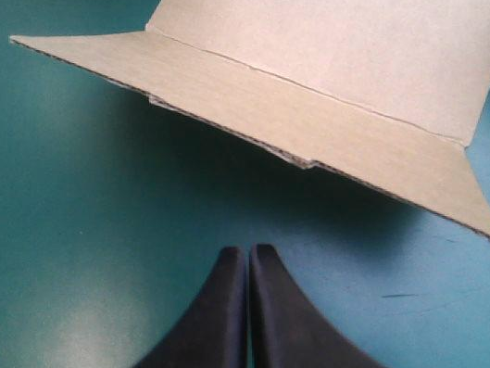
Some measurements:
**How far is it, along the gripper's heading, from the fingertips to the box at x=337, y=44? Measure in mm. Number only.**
145

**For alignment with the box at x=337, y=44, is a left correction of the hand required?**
nope

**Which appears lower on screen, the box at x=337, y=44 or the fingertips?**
the fingertips

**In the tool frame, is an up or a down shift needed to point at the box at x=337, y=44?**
up

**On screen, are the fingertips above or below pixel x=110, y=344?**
above

